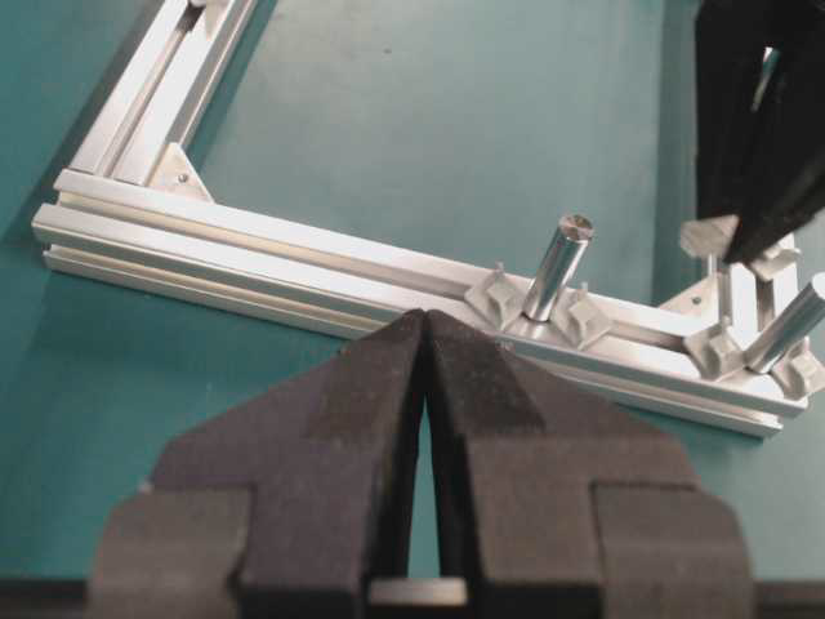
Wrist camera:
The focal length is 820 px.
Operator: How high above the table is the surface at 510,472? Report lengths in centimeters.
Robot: 23.4
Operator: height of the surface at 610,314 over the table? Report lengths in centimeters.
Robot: 2.7
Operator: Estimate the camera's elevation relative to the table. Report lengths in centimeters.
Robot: 29.1
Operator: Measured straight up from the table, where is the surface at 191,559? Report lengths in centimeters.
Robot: 23.5
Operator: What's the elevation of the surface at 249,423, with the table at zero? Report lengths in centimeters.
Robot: 22.3
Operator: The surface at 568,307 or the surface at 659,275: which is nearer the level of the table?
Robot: surface at 659,275
